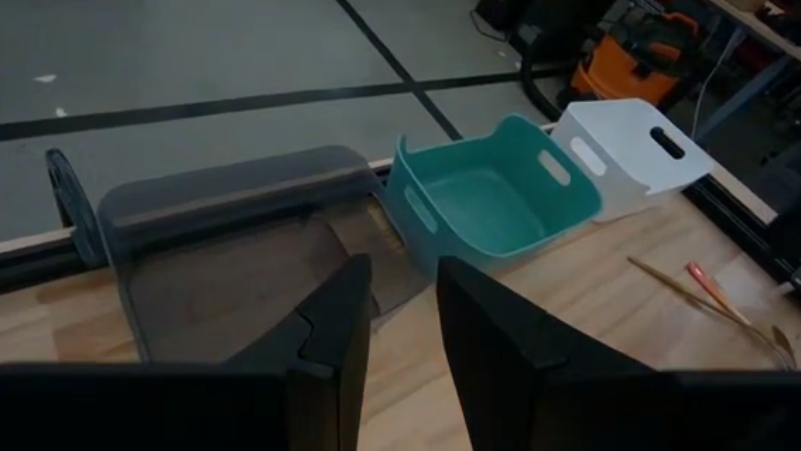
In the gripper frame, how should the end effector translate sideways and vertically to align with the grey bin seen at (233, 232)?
0.123 m left, 0.097 m down
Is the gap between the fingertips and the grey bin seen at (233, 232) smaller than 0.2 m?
no
